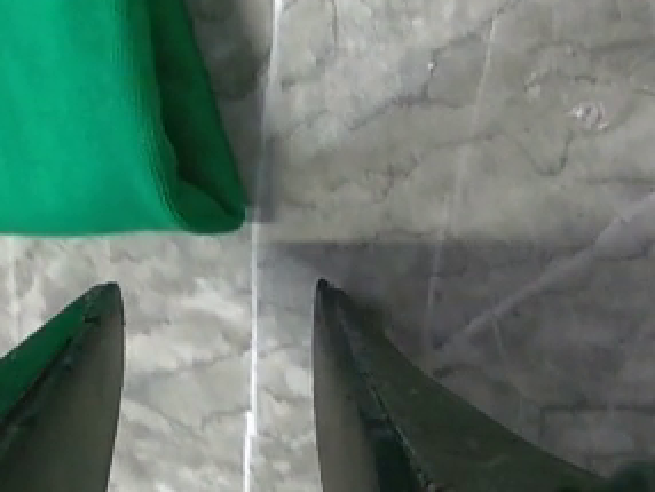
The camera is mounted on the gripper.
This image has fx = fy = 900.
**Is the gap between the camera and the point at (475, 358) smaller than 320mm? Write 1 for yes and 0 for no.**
1

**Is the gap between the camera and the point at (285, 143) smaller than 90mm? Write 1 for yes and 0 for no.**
0

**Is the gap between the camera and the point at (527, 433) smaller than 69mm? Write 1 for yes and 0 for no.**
0

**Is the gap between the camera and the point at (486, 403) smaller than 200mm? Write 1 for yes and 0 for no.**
1

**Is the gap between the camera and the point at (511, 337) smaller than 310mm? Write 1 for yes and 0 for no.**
1

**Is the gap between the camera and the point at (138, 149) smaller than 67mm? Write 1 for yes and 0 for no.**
0

